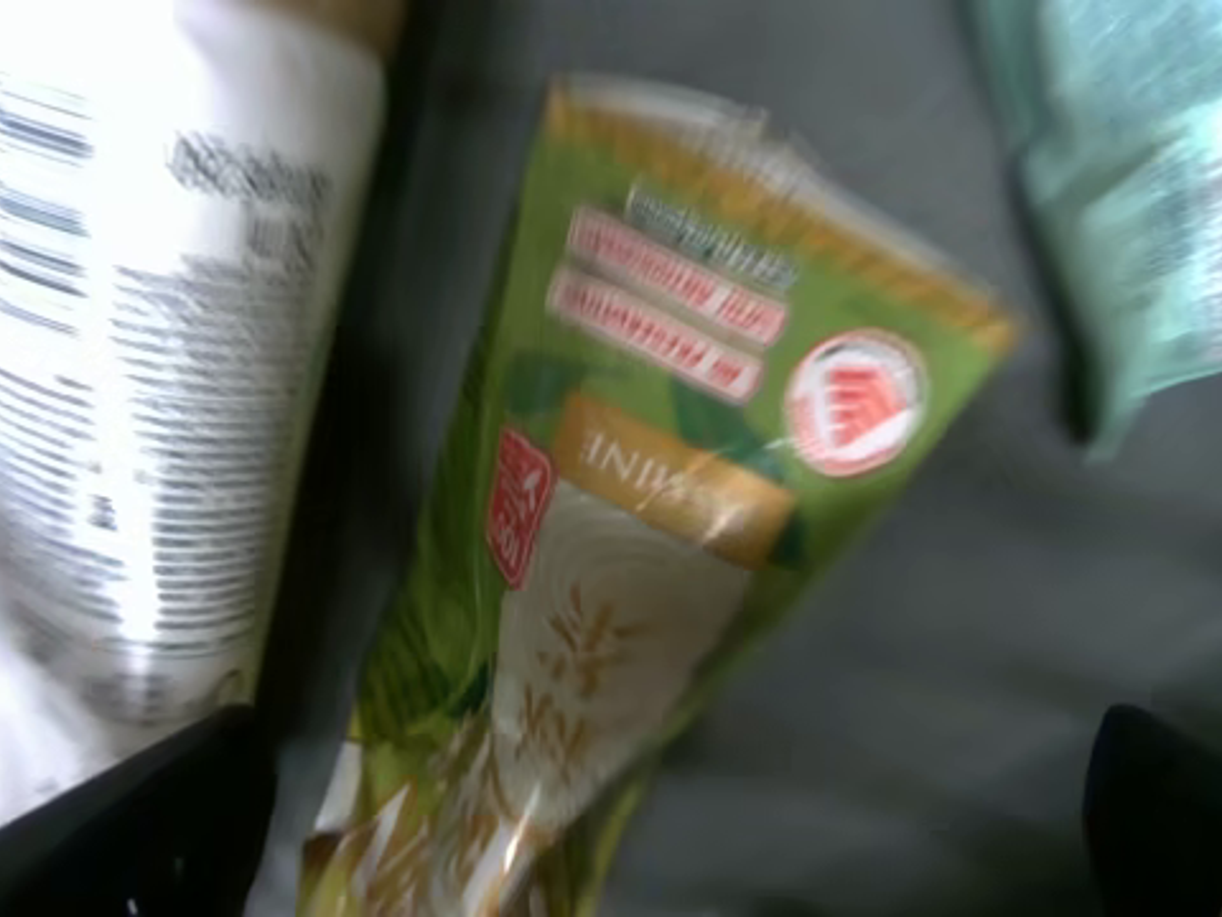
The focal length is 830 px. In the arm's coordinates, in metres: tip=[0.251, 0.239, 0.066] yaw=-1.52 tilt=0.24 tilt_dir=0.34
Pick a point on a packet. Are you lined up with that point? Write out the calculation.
Packet: pixel (143, 131)
Going straight down, the gripper lands at: (679, 607)
Offset right in the picture: about -0.052 m
Offset up in the picture: about 0.067 m
Picture right, in the arm's axes = (cos(yaw), sin(yaw)) = (cos(-1.52), sin(-1.52)) = (0.051, -0.999)
Picture up, in the arm's axes = (-sin(yaw), cos(yaw)) = (0.999, 0.051)
Move = offset right * picture right + offset up * picture up = -0.052 * (0.051, -0.999) + 0.067 * (0.999, 0.051) = (0.064, 0.055) m
Goal = tip + move = (0.251, 0.239) + (0.064, 0.055) = (0.315, 0.294) m
Length of the move = sqrt(0.064^2 + 0.055^2) = 0.084 m
Lined up (within 0.02 m)? 0.084 >= 0.02, so no
